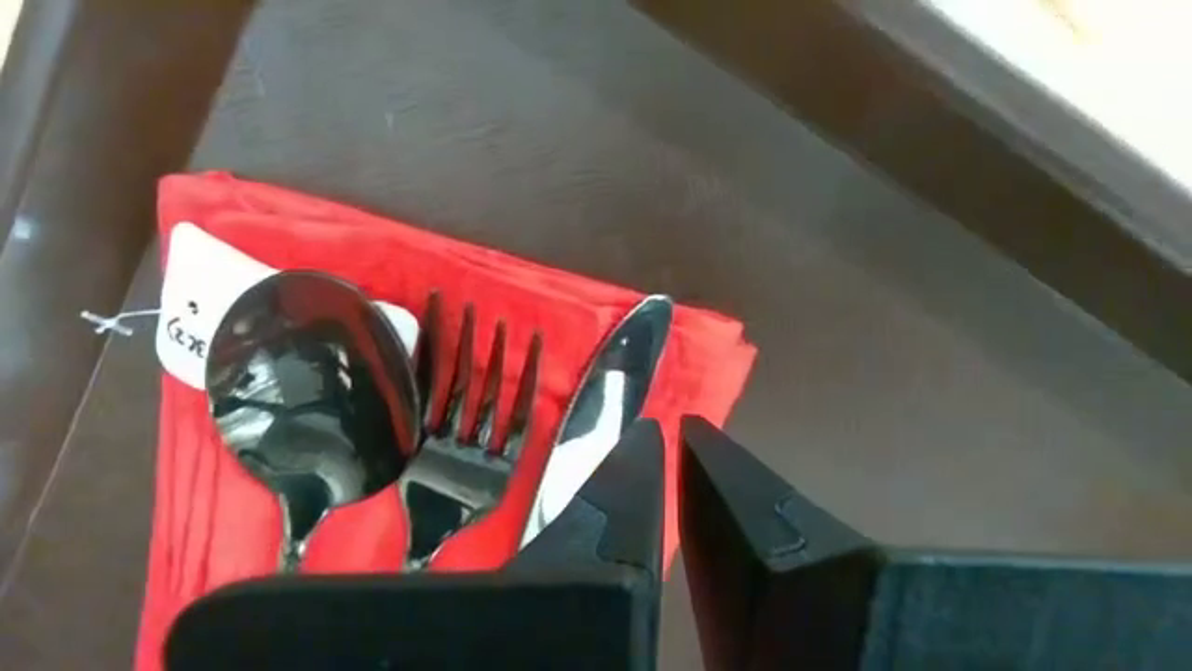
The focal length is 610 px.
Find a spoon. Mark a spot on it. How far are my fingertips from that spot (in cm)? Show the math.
Where the fingertips would meet: at (667, 441), depth ≈ 10.9 cm
Spoon: at (311, 397), depth ≈ 12.2 cm
Forward = object depth - fingertip depth = 12.2 - 10.9 = 1.3 cm
Right of the fingertips ≈ -7.0 cm
Down from the fingertips ≈ -0.6 cm
Straight-line distance = √(forward² + right² + down²) = √(1.3² + (-7.0)² + (-0.6)²) = 7.1 cm
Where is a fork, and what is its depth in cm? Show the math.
Position in the image: (453, 483)
Edges: (425, 433), (522, 447)
Size in the image = √((522 - 425)² + (447 - 433)²) = 98 px
True size ≈ 2.1 cm
Distance = focal length × true size / size in the image = 610 × 2.1 / 98 = 13.1 cm
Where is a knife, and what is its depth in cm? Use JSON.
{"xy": [606, 403], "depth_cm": 12.6}
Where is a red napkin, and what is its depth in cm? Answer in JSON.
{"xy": [216, 524], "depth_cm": 13.8}
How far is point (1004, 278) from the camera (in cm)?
12.3
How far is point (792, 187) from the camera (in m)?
0.122
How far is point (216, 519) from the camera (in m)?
0.138
